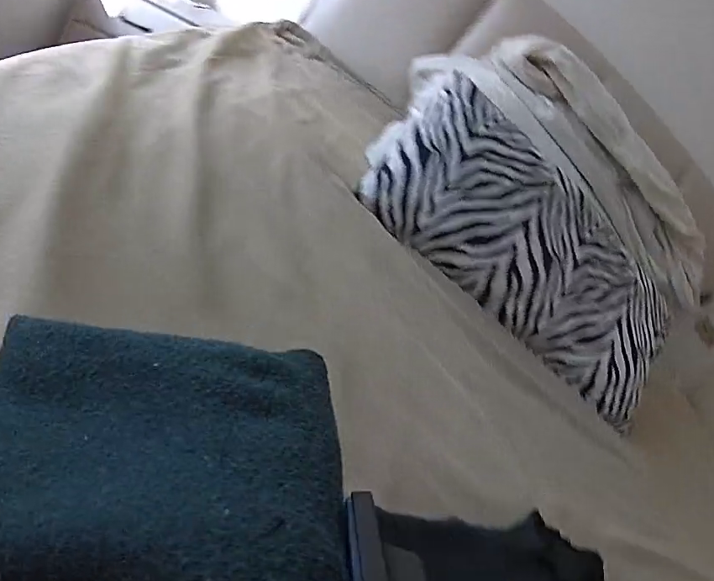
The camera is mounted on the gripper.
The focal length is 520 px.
Query: Of the spot at pixel 322,146 and the spot at pixel 700,120, which is a longer way from the camera? Answer in a sentence.
Result: Comparing the spot at pixel 700,120 and the spot at pixel 322,146, the more distant object is the spot at pixel 700,120.
Query: distance from the spot at pixel 334,168 to the spot at pixel 509,46 in inches? No need to be exact. Answer in a sentence.
Result: Measured point to point, the spot at pixel 334,168 and the spot at pixel 509,46 are 19 inches apart.
Query: Find the depth of the spot at pixel 509,46. I need it in inches. No need to be exact. Answer in a sentence.
Result: The estimated depth of the spot at pixel 509,46 from the camera is 36 inches.
Query: Is the spot at pixel 334,168 or is the spot at pixel 228,216 the farther one from the camera? Answer in a sentence.
Result: Between the spot at pixel 334,168 and the spot at pixel 228,216, the greater distance from the camera belongs to the spot at pixel 334,168.
Query: Need the farther of the spot at pixel 316,520 and the spot at pixel 595,255 from the camera. Answer in a sentence.
Result: Comparing how far the spot at pixel 316,520 and the spot at pixel 595,255 are from the camera, the farther is the spot at pixel 595,255.
Query: Can you estimate how far the spot at pixel 316,520 is from the spot at pixel 228,216 in inches? No need to be exact. Answer in a sentence.
Result: distance from the spot at pixel 228,216 to the spot at pixel 316,520 is roughly 15 inches
Query: Please determine how far apart the spot at pixel 700,120 and the spot at pixel 595,255 are. I need it in inches. No need to be exact. Reply in plain English.
Result: Straight-line distance, the spot at pixel 700,120 to the spot at pixel 595,255: 58 inches.
